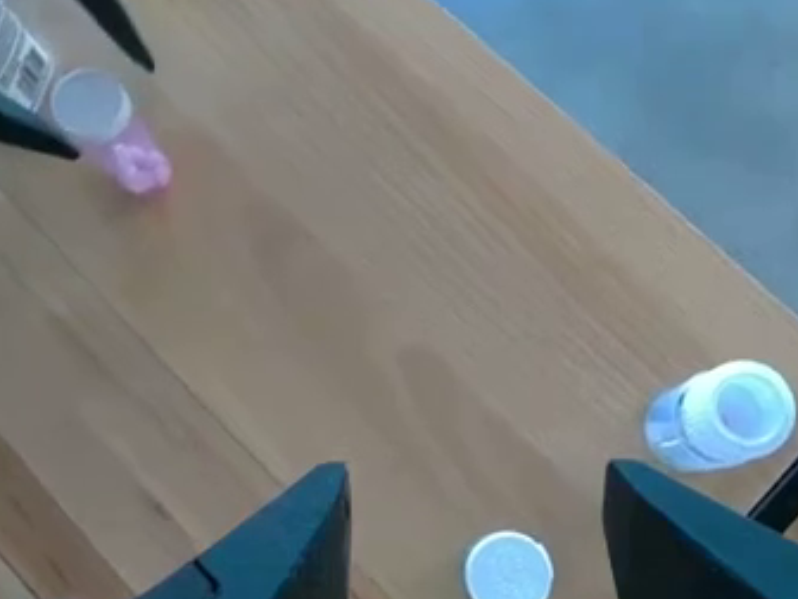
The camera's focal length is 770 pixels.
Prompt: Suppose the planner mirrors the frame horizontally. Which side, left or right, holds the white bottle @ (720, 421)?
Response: left

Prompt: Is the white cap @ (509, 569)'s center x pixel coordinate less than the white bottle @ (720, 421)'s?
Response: yes

